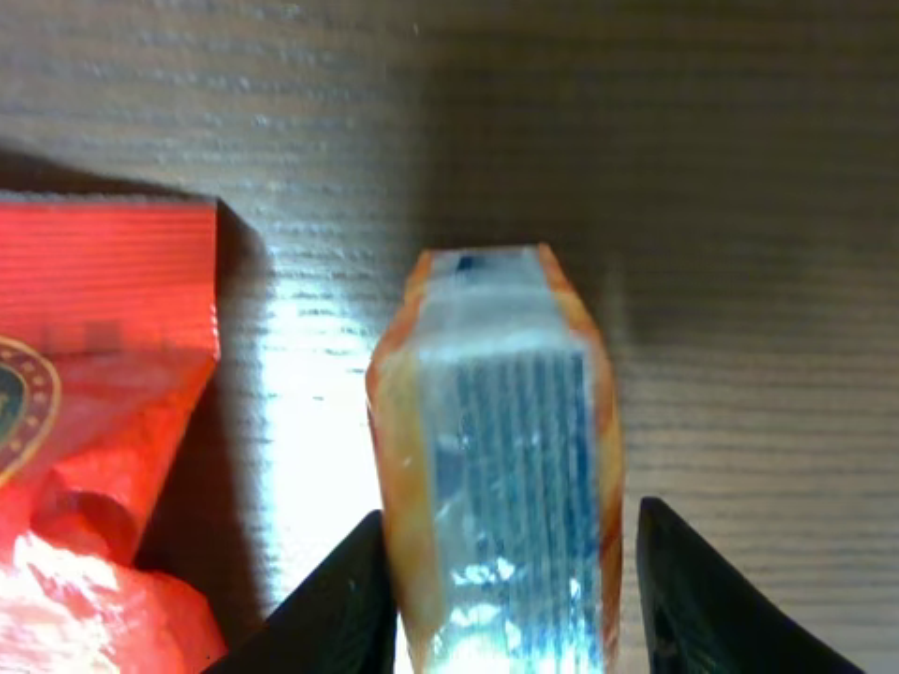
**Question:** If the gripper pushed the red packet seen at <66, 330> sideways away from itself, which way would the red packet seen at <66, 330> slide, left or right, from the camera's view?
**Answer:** left

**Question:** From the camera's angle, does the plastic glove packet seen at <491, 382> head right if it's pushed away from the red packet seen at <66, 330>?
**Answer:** yes

